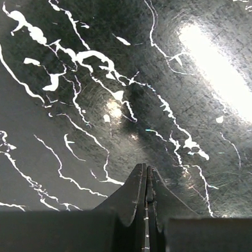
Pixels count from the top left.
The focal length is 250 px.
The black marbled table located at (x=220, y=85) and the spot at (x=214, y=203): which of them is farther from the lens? The spot at (x=214, y=203).
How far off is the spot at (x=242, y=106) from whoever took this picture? 19.0 cm.
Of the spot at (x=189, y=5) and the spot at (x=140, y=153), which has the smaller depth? The spot at (x=189, y=5).
